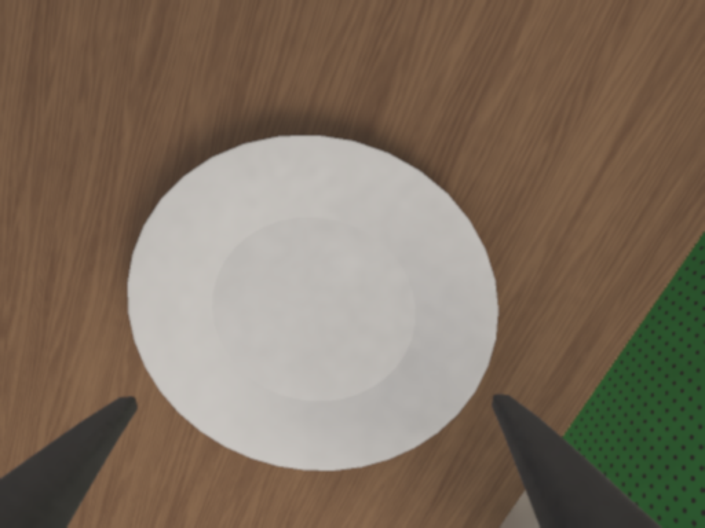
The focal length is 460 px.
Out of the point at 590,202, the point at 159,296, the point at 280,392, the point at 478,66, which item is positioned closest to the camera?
the point at 478,66

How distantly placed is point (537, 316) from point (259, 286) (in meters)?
0.210

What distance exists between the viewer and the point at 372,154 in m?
0.293

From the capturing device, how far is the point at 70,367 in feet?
1.250

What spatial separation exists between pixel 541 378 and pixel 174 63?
13.82 inches

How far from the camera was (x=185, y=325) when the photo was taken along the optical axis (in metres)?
0.351

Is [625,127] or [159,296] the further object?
[159,296]

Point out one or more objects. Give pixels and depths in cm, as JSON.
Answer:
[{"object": "plate", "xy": [313, 303], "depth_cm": 34.7}]

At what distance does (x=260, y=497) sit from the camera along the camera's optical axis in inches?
16.55

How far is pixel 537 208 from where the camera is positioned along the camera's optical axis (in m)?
0.319

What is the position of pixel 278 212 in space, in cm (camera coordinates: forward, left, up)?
(32.2, 5.1, 3.6)

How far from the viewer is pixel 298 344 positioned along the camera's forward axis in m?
0.360

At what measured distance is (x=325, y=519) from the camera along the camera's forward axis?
426 mm

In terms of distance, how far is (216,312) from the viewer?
13.91 inches

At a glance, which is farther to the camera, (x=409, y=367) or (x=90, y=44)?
(x=409, y=367)

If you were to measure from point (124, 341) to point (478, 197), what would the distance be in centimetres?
29.5

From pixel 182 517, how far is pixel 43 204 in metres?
0.306

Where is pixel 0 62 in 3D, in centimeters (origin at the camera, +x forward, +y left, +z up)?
(30.2, 23.0, 13.2)
